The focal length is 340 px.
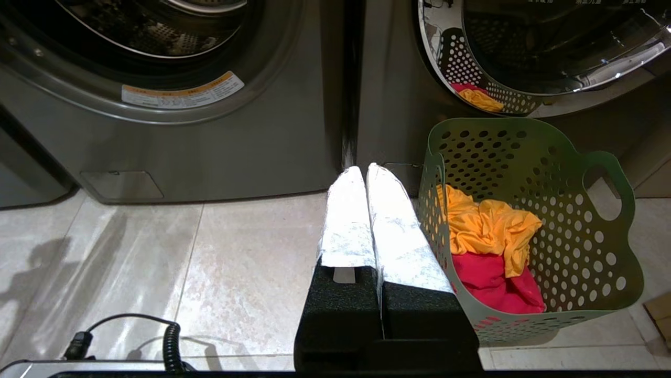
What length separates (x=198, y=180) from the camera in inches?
32.78

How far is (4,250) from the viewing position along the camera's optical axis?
0.82 metres

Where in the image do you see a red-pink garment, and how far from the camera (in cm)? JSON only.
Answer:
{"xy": [493, 283], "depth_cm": 66.4}

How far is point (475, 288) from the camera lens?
660 mm

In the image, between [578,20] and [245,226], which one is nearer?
[578,20]

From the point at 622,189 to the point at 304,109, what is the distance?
0.57 metres

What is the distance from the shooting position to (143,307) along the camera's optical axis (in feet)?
2.45

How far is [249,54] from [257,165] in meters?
0.27

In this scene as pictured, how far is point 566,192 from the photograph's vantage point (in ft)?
2.08

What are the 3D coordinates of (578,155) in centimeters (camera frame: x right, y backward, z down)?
(43.5, -60.6, -6.2)

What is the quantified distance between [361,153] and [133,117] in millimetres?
490

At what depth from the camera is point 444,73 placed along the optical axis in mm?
608

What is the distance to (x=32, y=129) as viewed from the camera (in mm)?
677

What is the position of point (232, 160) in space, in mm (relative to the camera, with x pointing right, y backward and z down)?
(-246, -789, -69)

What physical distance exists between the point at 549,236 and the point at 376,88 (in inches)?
17.92

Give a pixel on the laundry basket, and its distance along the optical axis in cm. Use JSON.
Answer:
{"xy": [618, 247], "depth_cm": 52.7}

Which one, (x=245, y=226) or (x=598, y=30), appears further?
(x=245, y=226)

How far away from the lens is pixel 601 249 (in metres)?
0.56
